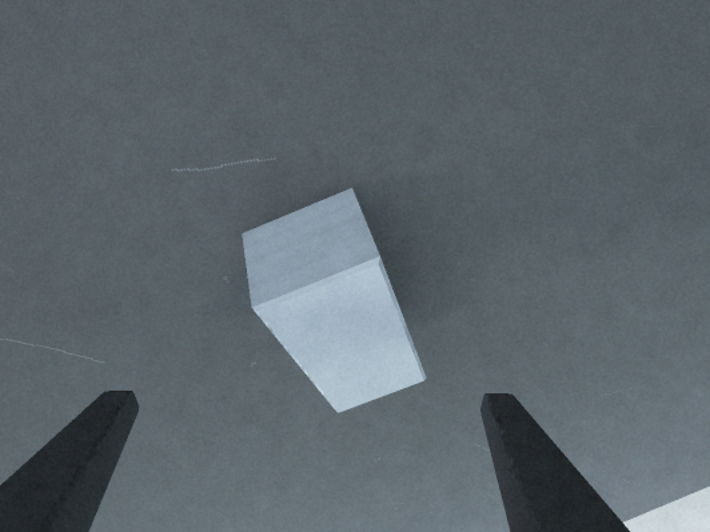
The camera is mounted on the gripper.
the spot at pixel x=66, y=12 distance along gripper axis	0.009 meters
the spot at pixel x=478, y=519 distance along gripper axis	0.139 meters
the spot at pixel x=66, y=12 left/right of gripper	left
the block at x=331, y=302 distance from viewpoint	0.103 meters
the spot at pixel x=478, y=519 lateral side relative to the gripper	right
